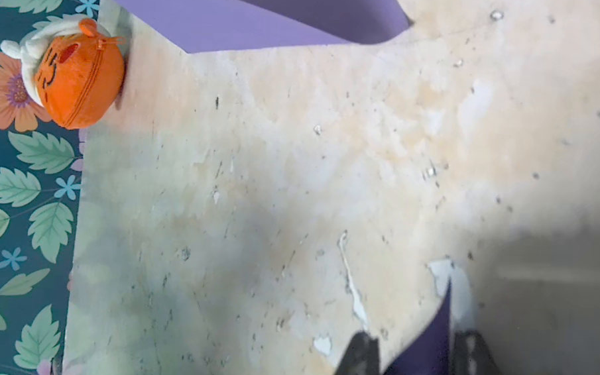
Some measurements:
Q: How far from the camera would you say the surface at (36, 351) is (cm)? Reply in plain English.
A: The surface at (36, 351) has a depth from the camera of 78.7 centimetres.
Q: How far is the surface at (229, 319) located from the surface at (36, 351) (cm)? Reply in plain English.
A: The estimated distance from the surface at (36, 351) to the surface at (229, 319) is 66.6 centimetres.
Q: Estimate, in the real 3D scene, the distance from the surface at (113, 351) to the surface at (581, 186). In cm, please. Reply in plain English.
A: A string stretched from the surface at (113, 351) to the surface at (581, 186) would measure 43.7 centimetres.
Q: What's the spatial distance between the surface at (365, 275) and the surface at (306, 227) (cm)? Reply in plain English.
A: Straight-line distance, the surface at (365, 275) to the surface at (306, 227): 3.6 centimetres.
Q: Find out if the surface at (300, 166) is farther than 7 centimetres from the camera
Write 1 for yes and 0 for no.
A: 1
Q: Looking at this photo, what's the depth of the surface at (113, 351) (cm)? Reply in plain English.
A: The range from the camera to the surface at (113, 351) is 44.7 centimetres.
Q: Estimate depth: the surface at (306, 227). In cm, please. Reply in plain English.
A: The photo places the surface at (306, 227) at a depth of 17.0 centimetres.
